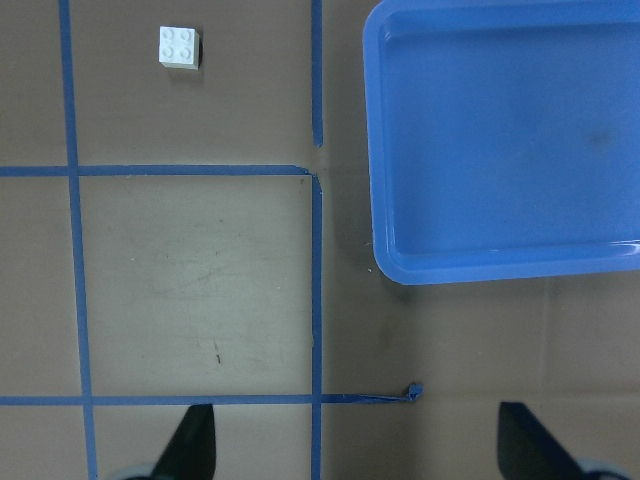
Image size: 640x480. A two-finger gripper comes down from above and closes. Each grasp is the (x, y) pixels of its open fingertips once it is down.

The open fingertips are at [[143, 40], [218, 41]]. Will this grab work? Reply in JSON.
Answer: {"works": true}

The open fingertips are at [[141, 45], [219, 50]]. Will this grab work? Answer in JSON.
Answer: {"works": true}

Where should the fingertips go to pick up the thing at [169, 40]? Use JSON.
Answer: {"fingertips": [[152, 48], [209, 50]]}

